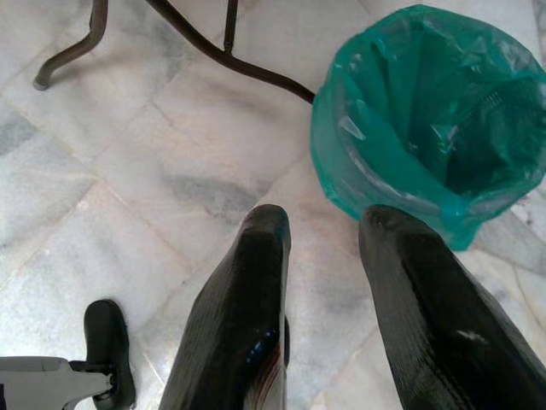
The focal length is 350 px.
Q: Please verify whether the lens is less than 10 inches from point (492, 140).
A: nope
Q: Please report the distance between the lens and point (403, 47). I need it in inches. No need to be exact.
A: In camera coordinates, point (403, 47) has a depth of 18 inches.
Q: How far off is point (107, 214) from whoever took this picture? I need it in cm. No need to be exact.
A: The z-distance from the camera to point (107, 214) is 68 centimeters.
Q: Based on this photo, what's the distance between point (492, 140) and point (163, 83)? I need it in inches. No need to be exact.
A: The distance of point (492, 140) from point (163, 83) is about 25 inches.
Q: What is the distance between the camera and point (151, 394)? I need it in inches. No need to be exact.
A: Point (151, 394) lies at roughly 24 inches from the camera.
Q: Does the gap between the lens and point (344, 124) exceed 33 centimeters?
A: yep
